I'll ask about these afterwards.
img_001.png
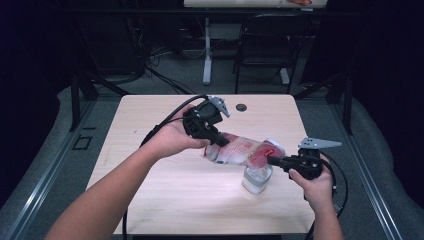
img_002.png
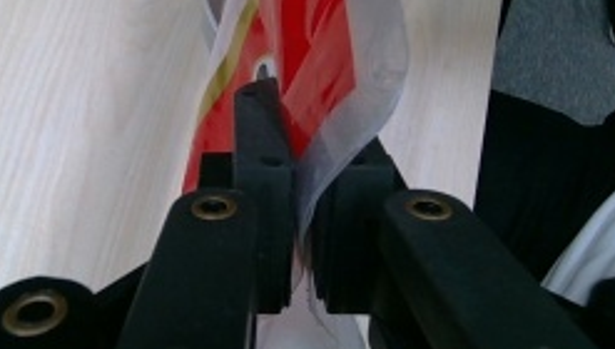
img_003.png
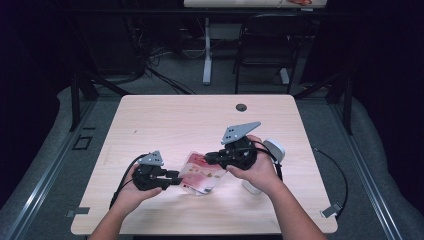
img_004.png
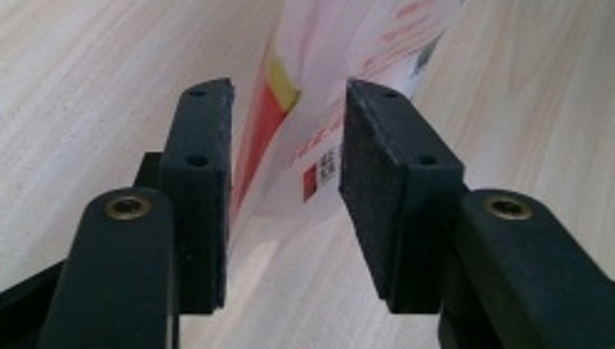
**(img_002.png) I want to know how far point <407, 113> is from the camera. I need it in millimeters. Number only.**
383

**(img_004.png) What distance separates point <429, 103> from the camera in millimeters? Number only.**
232

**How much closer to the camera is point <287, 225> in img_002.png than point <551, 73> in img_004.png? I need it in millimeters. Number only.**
171

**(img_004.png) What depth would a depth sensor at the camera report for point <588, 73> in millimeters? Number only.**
268

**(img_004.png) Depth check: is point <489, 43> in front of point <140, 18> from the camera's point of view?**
nope

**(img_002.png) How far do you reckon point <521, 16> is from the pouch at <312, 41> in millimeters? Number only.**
1152

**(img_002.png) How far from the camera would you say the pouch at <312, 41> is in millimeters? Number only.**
98

